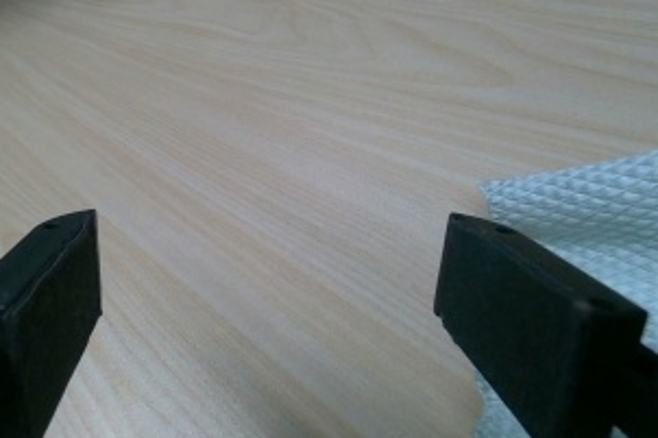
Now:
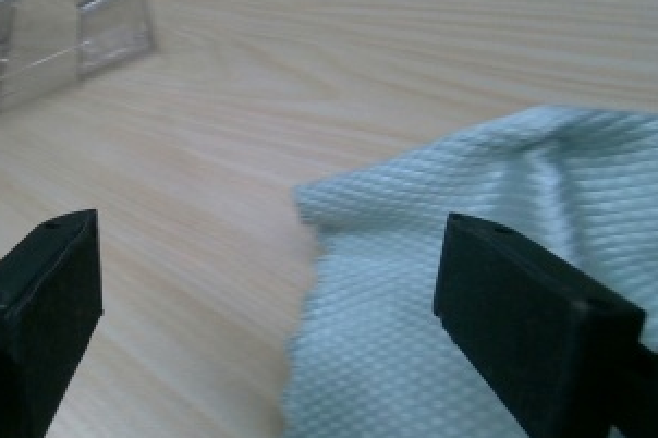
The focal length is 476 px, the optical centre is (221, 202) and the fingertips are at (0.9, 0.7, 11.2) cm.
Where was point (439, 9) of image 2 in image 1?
out of view
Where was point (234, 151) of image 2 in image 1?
[386, 138]
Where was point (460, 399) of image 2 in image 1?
out of view
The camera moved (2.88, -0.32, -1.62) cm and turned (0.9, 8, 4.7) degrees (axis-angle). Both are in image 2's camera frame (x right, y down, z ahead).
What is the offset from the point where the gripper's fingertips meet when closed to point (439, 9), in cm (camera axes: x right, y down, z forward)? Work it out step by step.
Same point in image 1: out of view, so can't triangulate
Depth by eye: about 21.3 cm
Right of the camera = (x - centre x) * depth / focal length = (439 - 221) * 21.3 / 476 = 9.8 cm
Down from the camera = (y - centre y) * depth / focal length = (9 - 202) * 21.3 / 476 = -8.6 cm
Offset = (right, down, depth) - fingertips = (9.8, -8.6, 21.3) - (0.9, 0.7, 11.2) = (8.9, -9.3, 10.1) cm
Between the fingers? no
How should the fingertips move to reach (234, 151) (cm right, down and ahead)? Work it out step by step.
Same point in image 1: (386, 138)
Lens distortion: small
With the camera's turn undone = (386, 138) rotated by (-0.9, -8, -4.7) degrees = (309, 138)
Parallax in x = 309 - 234 = 75 px
Pixels from centre = 309 - 221 = 88 px
Depth = (focal length * move right - pixels from centre * move ahead) / parallax = (476 * 2.88 - 88 * (-1.62)) / 75 = (1370.88 - (-142.56)) / 75 = 1513.44 / 75 = 20.2 cm
Right of the camera = (x - centre x) * depth / focal length = (234 - 221) * 20.2 / 476 = 0.6 cm
Down from the camera = (y - centre y) * depth / focal length = (151 - 202) * 20.2 / 476 = -2.2 cm
Offset = (right, down, depth) - fingertips = (0.6, -2.2, 20.2) - (0.9, 0.7, 11.2) = (-0.3, -2.9, 9.0) cm
Between the fingers? no
